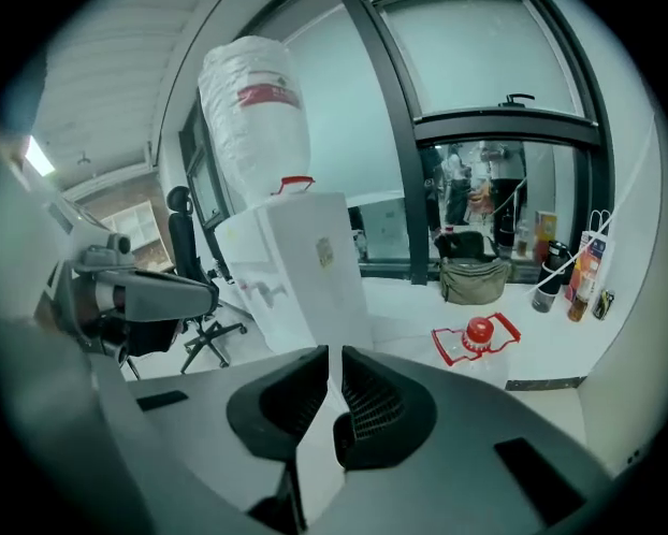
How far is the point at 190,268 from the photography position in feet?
2.856

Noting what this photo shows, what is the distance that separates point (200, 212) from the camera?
1857 millimetres

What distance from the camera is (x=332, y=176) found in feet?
2.628

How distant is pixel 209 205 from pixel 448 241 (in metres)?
2.451

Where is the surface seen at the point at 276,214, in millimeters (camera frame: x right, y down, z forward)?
(-100, -93, 266)

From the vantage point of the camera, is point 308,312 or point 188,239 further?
point 188,239

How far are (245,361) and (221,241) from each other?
1.010m

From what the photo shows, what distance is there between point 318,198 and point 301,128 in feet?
0.622

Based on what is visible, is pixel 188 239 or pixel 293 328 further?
pixel 188 239

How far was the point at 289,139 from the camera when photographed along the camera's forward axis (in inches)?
12.08

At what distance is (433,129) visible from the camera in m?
0.440

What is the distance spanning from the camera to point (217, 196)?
4.437ft

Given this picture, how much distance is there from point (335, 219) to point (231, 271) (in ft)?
1.121

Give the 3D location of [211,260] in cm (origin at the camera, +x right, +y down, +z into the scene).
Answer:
(-184.7, -10.1, 209.6)

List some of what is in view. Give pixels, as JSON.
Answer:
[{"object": "clear red-capped plastic container", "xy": [477, 336]}]

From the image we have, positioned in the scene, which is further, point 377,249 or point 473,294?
point 377,249

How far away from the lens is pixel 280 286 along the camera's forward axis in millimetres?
319

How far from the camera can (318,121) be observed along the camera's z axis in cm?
67.6
